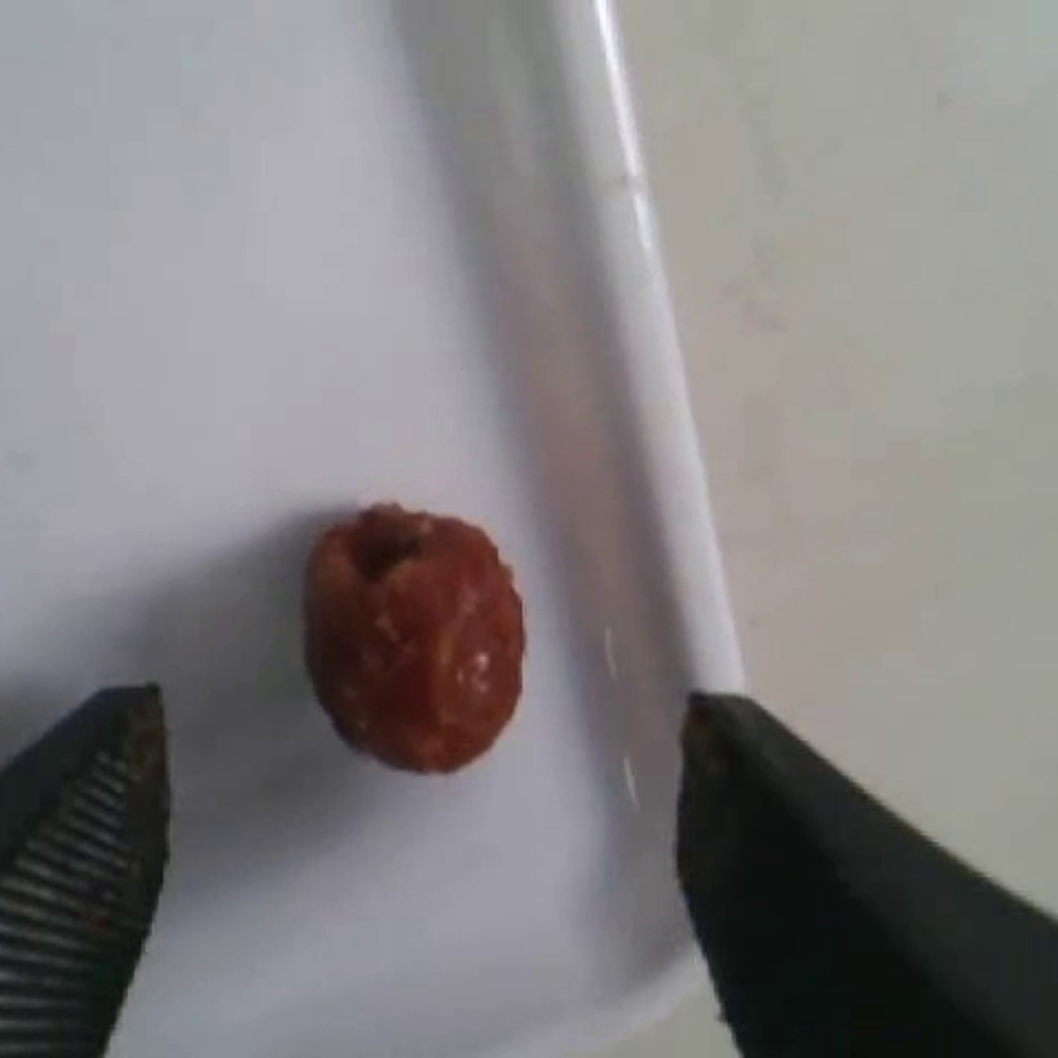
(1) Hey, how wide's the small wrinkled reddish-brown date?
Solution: About 2.4 centimeters
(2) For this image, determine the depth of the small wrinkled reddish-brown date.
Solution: About 11.1 centimeters
